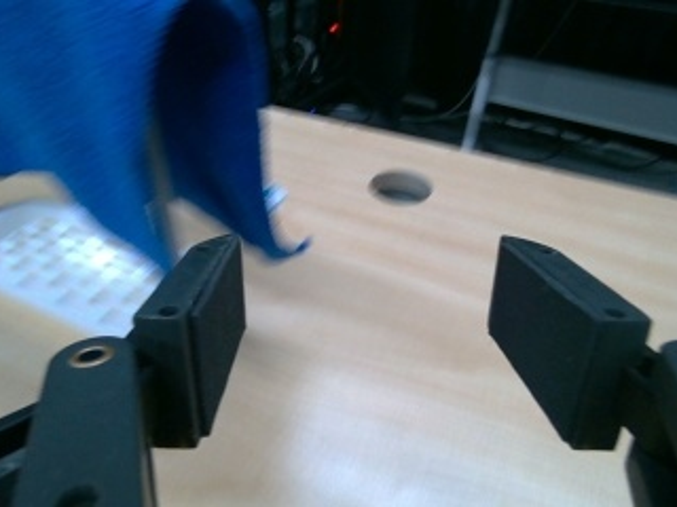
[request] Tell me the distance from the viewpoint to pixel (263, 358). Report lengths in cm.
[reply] 24.0 cm or so.
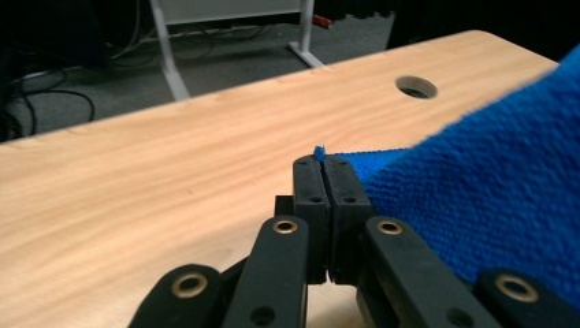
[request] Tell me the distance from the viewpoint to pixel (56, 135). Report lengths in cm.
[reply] 25.3 cm or so.
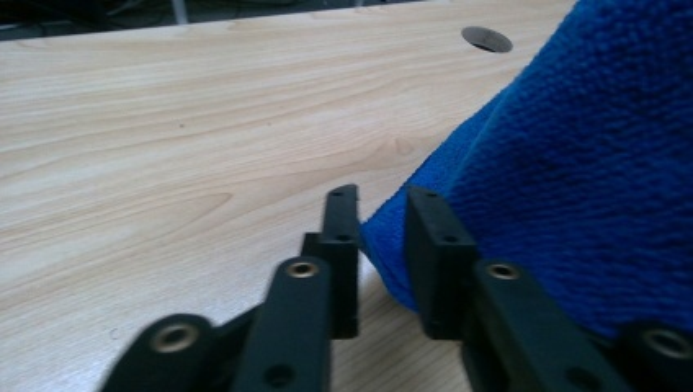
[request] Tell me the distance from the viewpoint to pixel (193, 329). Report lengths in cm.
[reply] 6.2 cm or so.
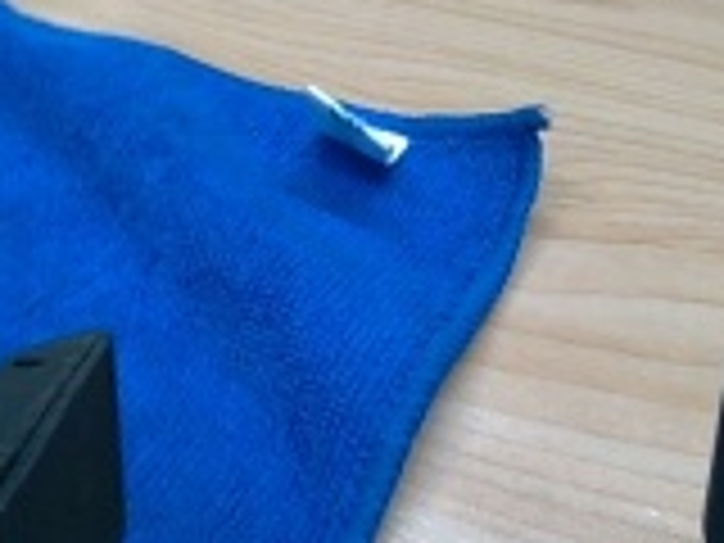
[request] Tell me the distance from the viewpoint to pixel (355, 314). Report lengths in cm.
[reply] 18.0 cm or so.
